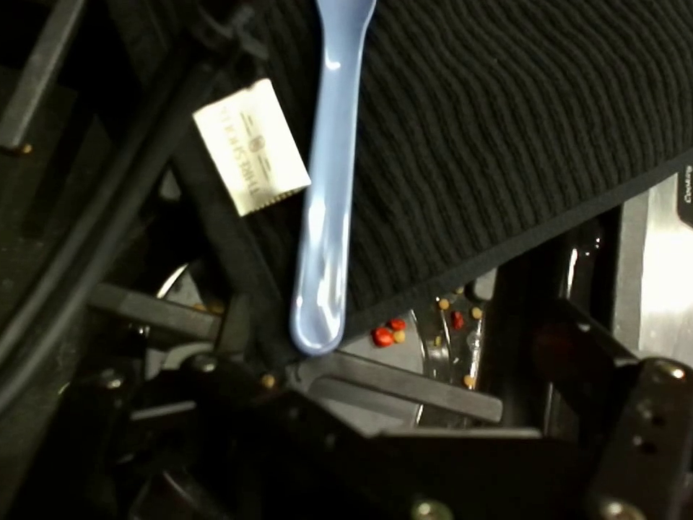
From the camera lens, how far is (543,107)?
0.708 feet

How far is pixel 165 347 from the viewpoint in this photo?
19.5 centimetres

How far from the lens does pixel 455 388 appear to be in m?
0.193

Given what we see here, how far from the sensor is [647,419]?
3.80 inches

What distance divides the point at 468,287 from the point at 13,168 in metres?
0.211

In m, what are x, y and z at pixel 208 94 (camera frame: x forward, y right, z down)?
(0.184, -0.049, -0.058)

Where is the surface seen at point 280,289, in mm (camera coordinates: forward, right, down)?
(177, -22, 10)

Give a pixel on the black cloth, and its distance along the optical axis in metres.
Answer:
(524,144), 0.213 metres

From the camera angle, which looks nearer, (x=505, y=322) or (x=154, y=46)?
(x=154, y=46)

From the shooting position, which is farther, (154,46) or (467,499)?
(154,46)

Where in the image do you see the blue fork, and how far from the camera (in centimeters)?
(333, 166), 18.5 centimeters

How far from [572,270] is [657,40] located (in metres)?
0.106

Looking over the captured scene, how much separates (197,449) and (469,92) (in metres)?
0.162

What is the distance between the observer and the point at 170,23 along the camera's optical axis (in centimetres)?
19.0

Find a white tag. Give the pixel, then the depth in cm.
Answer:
(251,149), 18.1 cm

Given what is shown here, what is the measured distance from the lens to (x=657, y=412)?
9.9 cm

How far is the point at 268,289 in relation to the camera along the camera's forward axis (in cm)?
17.6

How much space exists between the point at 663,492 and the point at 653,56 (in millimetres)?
221

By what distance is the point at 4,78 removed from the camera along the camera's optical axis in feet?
0.801

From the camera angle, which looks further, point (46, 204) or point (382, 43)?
point (46, 204)
